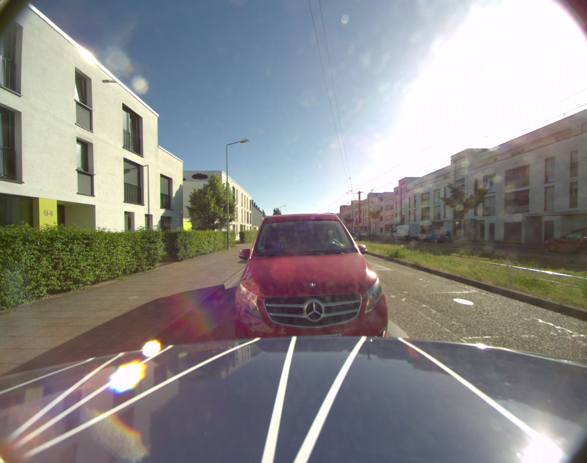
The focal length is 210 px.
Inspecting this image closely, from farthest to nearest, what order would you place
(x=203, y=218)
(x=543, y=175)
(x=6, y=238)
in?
(x=543, y=175) > (x=203, y=218) > (x=6, y=238)

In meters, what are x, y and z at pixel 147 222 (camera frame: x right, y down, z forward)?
(-9.14, -0.70, 12.78)

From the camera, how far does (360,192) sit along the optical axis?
2985 cm

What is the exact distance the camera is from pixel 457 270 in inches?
310

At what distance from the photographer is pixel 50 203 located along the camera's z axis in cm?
754

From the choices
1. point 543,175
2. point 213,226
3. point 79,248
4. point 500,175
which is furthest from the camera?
point 500,175

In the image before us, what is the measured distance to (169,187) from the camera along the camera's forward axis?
15101 millimetres

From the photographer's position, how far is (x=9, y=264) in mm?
3910

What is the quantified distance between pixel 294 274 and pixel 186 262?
914cm

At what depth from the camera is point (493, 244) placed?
832 inches

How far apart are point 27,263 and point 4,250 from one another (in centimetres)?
51

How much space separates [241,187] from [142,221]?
80.8 feet

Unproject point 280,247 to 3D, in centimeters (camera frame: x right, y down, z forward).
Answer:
(-29, 28, 412)

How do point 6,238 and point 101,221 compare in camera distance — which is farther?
point 101,221

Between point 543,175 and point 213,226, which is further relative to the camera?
point 543,175

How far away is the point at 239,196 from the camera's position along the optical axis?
3432 centimetres

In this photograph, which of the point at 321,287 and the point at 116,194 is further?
the point at 116,194

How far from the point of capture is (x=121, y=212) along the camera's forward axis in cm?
1068

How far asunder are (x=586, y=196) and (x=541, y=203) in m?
3.22

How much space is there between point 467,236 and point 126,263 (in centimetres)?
3413

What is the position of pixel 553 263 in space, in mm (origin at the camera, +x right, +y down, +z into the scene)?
(12524, 1437, 9985)

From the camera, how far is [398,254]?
9.94m

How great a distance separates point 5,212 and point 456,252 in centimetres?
2224
